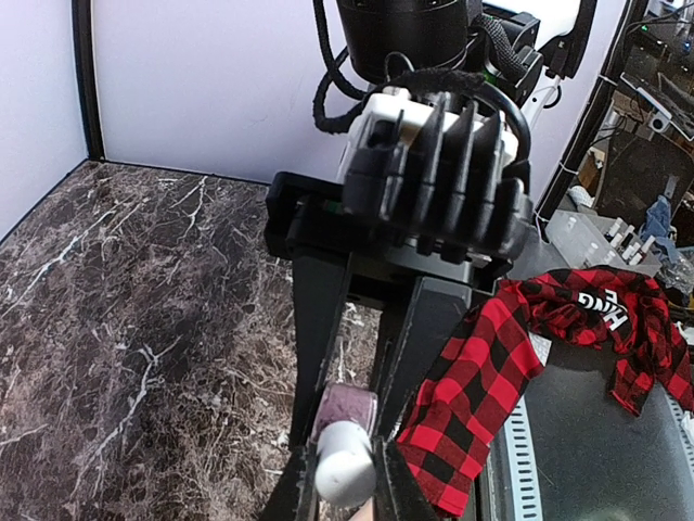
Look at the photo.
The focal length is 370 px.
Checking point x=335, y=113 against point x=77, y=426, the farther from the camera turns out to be point x=335, y=113.
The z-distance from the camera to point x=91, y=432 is 301 mm.
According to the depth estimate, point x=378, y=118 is 72 mm from the camera.
